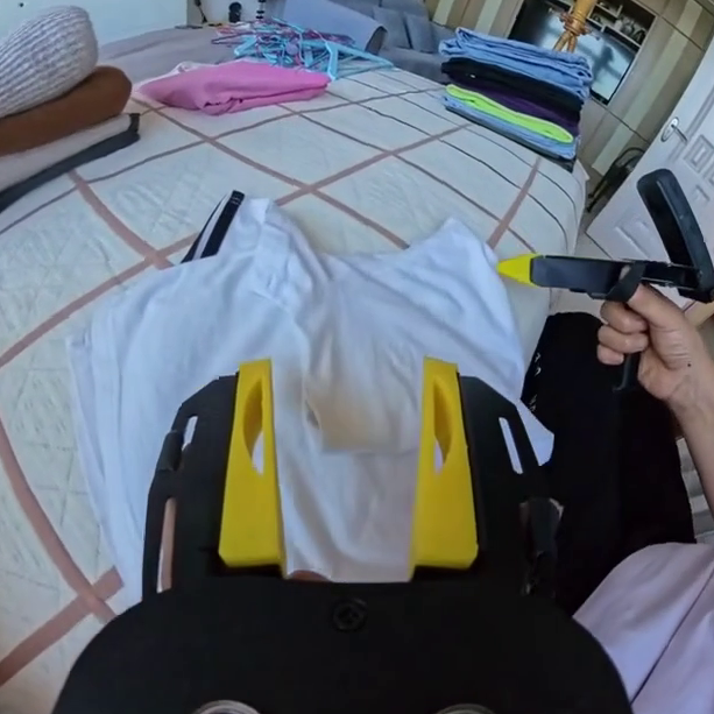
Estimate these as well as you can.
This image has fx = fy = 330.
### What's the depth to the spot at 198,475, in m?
0.074

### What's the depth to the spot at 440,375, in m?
0.108

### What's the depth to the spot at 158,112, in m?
0.442

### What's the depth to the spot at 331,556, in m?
0.180

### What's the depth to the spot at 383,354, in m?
0.253

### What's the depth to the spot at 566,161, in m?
0.738

